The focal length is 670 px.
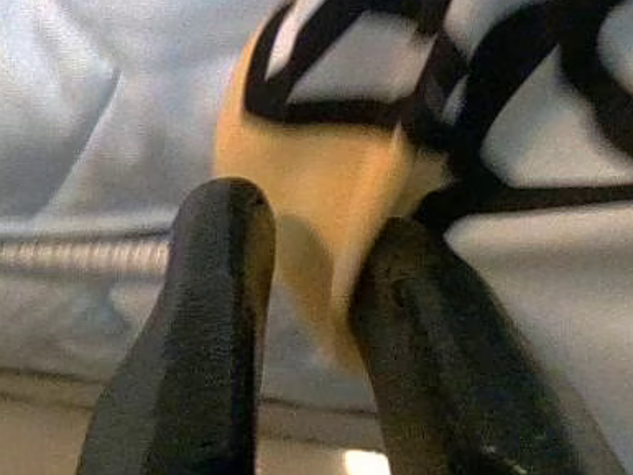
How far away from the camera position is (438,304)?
7.6 cm

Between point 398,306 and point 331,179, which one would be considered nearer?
point 398,306

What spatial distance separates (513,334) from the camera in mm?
72

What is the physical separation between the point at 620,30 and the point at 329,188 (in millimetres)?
45

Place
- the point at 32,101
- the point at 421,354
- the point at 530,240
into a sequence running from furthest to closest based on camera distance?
the point at 32,101, the point at 530,240, the point at 421,354

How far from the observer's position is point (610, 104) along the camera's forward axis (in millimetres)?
89

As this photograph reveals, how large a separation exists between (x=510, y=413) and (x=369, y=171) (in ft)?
0.139

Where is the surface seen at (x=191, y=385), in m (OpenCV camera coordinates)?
(-0.011, 0.013, 0.060)

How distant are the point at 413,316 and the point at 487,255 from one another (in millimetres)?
26

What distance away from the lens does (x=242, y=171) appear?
0.389 ft

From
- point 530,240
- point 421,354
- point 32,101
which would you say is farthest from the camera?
point 32,101

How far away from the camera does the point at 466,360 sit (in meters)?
0.069

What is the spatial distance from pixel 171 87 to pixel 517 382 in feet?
0.251

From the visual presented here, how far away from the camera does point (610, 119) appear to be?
90mm

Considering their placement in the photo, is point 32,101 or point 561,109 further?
point 32,101

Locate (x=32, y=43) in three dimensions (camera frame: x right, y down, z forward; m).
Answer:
(-0.057, -0.039, 0.127)

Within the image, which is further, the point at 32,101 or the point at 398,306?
the point at 32,101

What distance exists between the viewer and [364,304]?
93 millimetres

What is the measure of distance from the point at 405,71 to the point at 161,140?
5.4 cm

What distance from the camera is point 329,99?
10.2cm

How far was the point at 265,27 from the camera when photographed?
103 mm

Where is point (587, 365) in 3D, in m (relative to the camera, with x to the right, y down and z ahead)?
(0.037, 0.017, 0.097)

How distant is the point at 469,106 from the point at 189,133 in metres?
0.053
